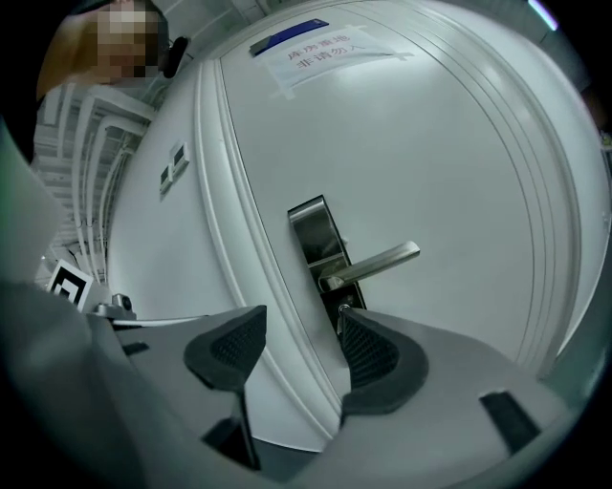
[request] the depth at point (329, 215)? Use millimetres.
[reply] approximately 226 millimetres
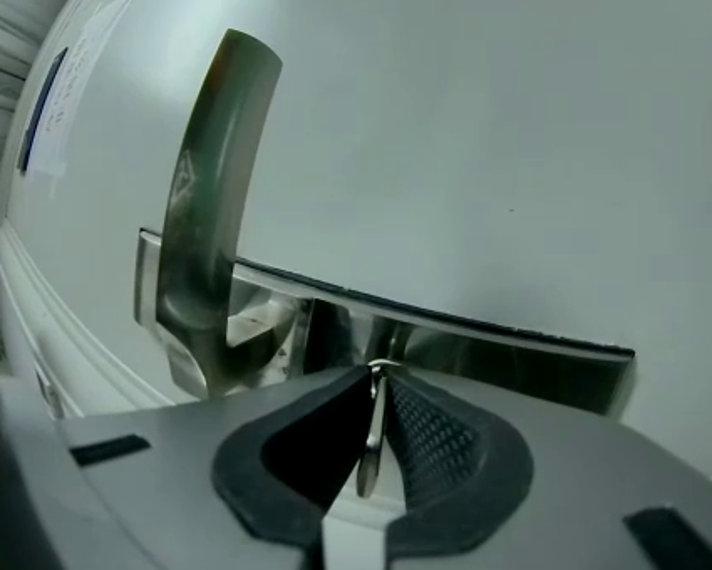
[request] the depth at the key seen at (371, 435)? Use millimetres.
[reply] approximately 102 millimetres
